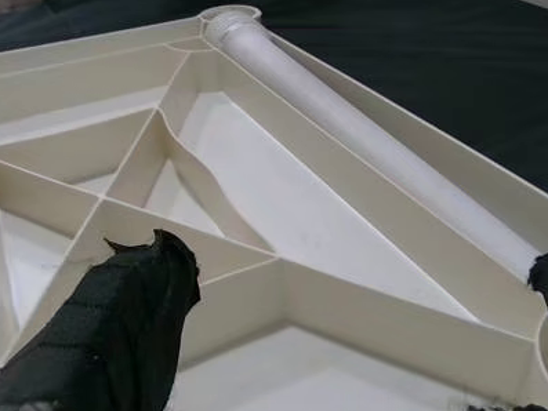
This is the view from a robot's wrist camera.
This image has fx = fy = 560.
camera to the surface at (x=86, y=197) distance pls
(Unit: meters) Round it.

Approx. 0.28 meters.

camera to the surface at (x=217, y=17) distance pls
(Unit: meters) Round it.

Approx. 0.48 meters.

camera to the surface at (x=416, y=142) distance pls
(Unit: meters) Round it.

Approx. 0.31 meters.

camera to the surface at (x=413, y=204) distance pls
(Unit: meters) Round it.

Approx. 0.26 meters.

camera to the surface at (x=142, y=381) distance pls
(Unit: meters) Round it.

Approx. 0.08 meters.

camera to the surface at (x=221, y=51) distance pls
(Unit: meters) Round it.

Approx. 0.44 meters.

